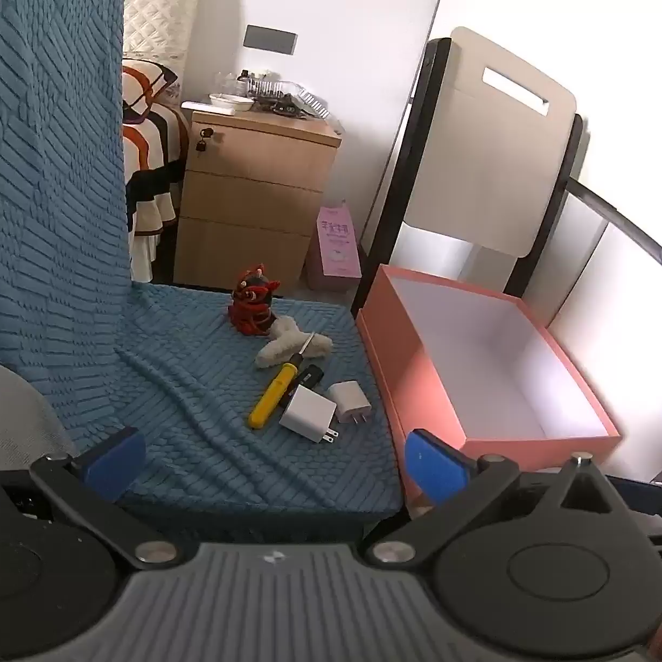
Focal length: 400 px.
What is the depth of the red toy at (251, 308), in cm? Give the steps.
Physical size ≈ 10.1 cm
Opposite edges: (248, 335), (258, 265)
Apparent size = √((258 − 248)² + (335 − 265)²) = 71 px
Distance = focal length × physical size ÷ apparent size = 400 × 10.1 ÷ 71 = 56.9 cm
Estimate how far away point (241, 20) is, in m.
1.078
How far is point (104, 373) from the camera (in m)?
0.455
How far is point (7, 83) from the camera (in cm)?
19.5
